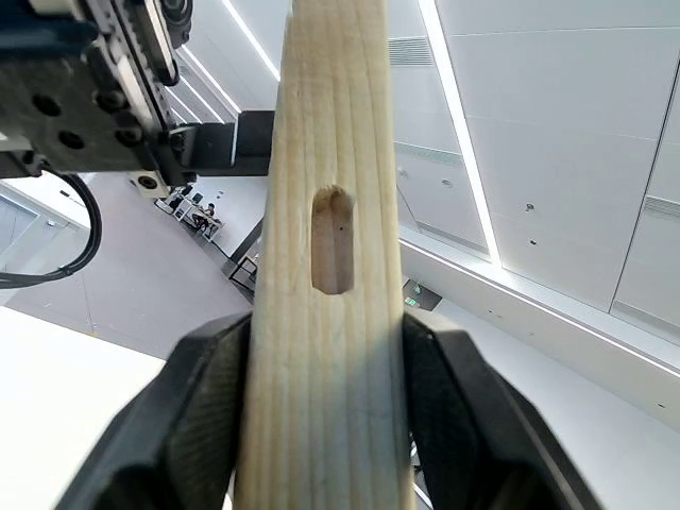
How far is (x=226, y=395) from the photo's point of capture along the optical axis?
0.234ft

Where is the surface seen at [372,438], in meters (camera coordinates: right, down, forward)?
(0.009, 0.036, 0.074)

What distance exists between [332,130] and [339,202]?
2.4 cm

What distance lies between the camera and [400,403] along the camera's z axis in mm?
77

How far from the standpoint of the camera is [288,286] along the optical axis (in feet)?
0.27

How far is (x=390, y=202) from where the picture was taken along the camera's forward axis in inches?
3.71

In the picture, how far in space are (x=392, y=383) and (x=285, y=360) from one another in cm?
2.6

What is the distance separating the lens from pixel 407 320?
0.08 metres

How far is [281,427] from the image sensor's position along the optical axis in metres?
0.07

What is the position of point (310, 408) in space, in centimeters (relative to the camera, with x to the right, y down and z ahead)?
(-0.5, 2.9, 7.4)

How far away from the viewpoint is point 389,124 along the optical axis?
0.10 metres

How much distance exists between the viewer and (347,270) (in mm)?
90

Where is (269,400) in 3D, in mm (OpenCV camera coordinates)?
(-15, 27, 74)

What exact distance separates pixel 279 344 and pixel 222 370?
14 millimetres

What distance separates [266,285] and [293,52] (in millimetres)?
84

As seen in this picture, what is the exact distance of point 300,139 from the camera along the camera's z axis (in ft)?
0.33

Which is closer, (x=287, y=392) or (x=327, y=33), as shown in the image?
(x=287, y=392)

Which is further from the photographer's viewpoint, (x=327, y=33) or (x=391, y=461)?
(x=327, y=33)

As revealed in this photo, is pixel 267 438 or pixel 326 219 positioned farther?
pixel 326 219

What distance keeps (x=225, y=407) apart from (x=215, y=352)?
0.043 ft

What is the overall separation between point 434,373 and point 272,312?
40 mm
